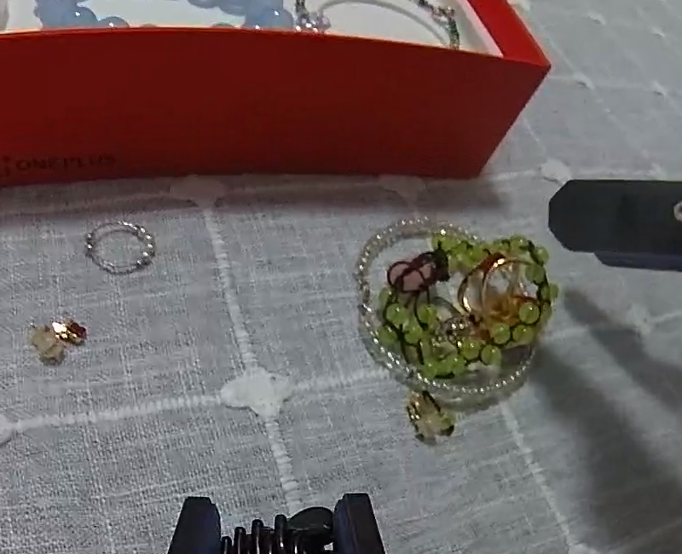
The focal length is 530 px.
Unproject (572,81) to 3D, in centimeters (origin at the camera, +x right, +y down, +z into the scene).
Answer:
(12.3, -10.5, 30.5)

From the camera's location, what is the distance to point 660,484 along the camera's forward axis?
17.4 cm

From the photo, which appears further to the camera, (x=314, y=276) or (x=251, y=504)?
(x=314, y=276)

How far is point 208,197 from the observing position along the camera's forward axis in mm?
189

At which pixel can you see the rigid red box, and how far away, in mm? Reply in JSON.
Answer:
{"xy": [231, 51], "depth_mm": 157}

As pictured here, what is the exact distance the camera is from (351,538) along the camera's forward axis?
0.330ft

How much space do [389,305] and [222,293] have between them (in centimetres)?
4.7

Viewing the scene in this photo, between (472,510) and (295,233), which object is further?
(295,233)

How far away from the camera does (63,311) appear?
0.153 metres

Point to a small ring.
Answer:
(118, 249)

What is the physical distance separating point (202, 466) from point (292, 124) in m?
0.104

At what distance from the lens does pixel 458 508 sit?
15.4 cm

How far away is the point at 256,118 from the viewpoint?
0.181 metres

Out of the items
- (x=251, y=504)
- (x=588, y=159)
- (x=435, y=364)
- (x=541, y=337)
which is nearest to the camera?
(x=251, y=504)

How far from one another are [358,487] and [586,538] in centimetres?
7.0

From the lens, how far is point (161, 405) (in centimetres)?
14.6

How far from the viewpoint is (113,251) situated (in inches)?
6.59

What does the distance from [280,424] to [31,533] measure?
0.218 feet

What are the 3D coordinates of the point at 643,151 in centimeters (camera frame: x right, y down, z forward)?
(15.2, -6.6, 28.6)
